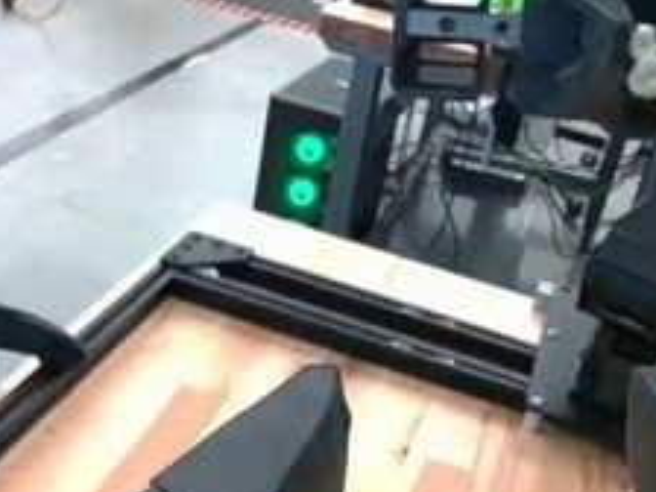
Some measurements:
| estimated depth of the surface at (x=303, y=256) | 34 inches |
| estimated depth of the surface at (x=89, y=317) | 29 inches |
| estimated depth of the surface at (x=467, y=282) | 35 inches |
| estimated depth of the surface at (x=124, y=42) | 166 inches |
| estimated depth of the surface at (x=347, y=71) | 102 inches |
| estimated depth of the surface at (x=241, y=127) | 141 inches |
| distance camera to the surface at (x=250, y=329) | 31 inches |
